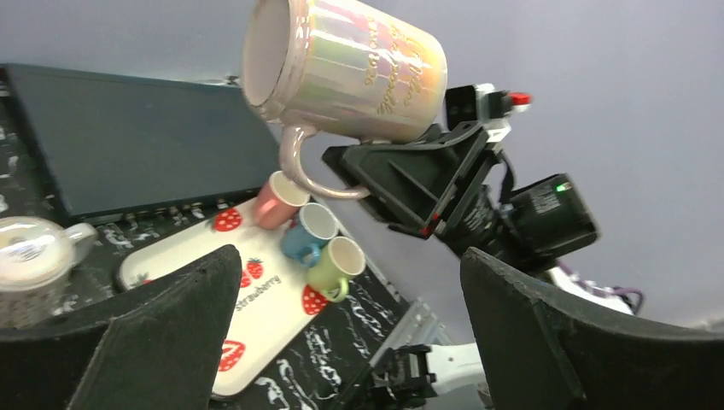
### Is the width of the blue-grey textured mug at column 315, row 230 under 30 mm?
no

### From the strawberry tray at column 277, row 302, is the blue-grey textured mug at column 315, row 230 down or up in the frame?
up

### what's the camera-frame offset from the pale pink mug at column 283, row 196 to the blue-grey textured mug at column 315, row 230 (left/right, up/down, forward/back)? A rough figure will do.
right: 61 mm; down: 63 mm; forward: 2 mm

